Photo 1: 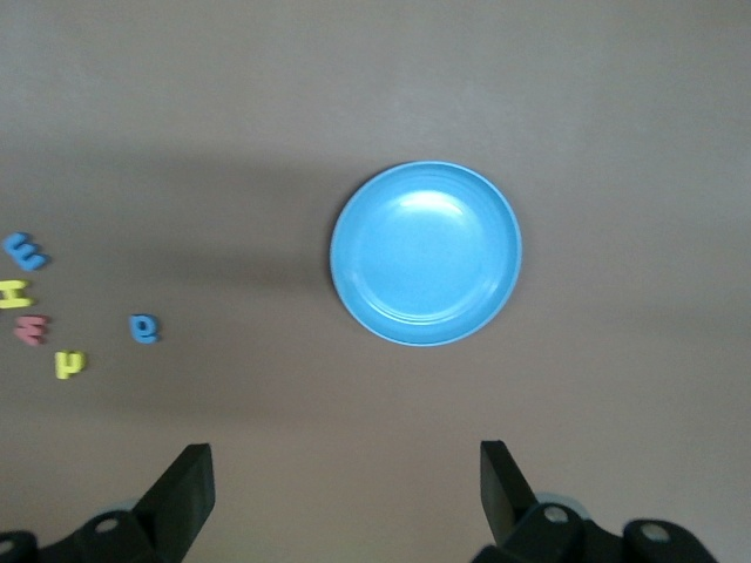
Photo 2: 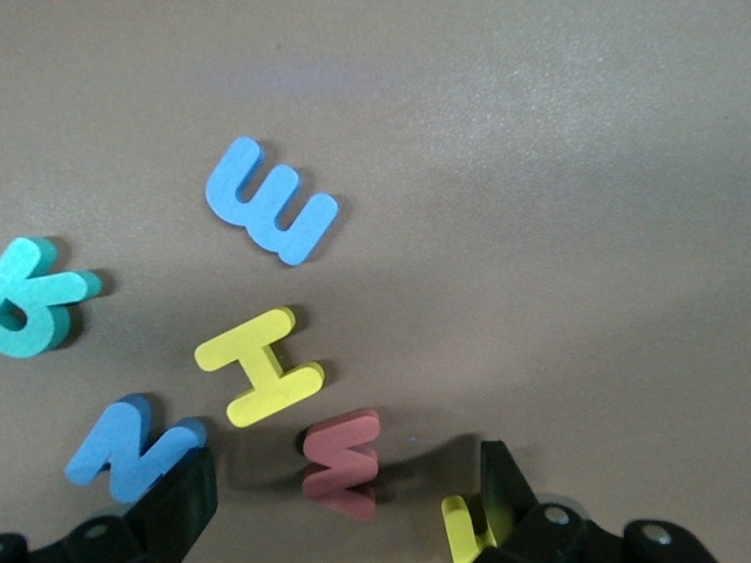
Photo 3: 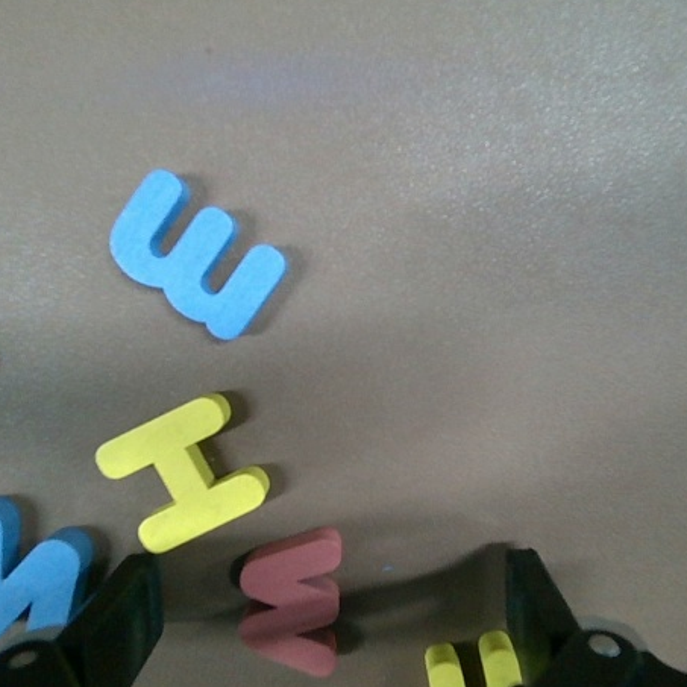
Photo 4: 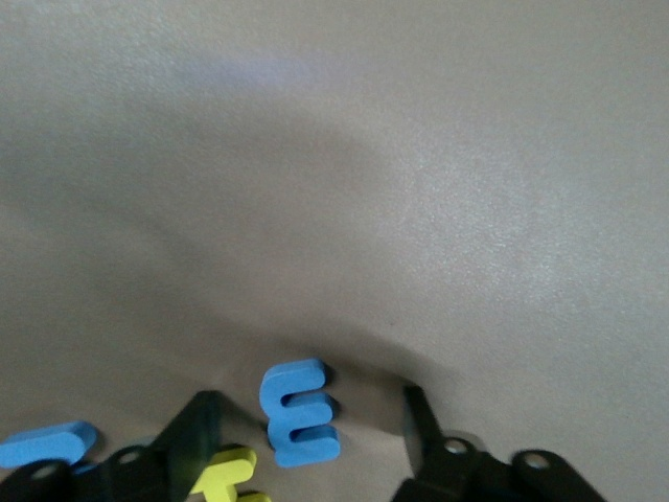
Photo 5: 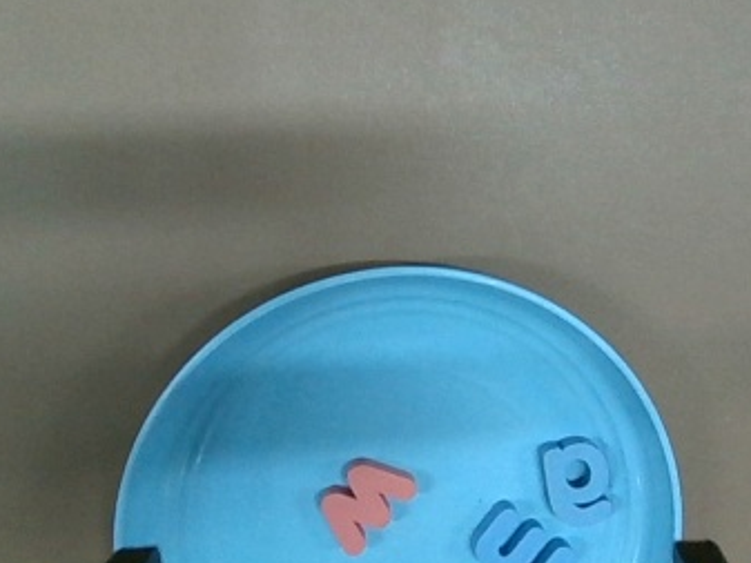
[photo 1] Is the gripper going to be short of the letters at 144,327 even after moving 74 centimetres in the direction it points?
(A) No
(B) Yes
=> A
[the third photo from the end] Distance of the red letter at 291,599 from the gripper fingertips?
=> 2.4 centimetres
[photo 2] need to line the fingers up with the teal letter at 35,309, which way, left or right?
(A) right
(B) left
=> B
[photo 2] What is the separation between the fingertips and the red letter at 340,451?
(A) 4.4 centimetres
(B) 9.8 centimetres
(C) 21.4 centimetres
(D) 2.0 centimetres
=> D
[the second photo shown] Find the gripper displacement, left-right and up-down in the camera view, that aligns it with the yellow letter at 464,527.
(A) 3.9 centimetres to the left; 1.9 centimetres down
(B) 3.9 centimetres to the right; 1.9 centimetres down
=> B
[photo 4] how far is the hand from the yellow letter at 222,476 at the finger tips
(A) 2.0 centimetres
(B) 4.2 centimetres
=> B
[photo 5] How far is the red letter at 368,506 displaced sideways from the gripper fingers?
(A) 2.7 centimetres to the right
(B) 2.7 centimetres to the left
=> B
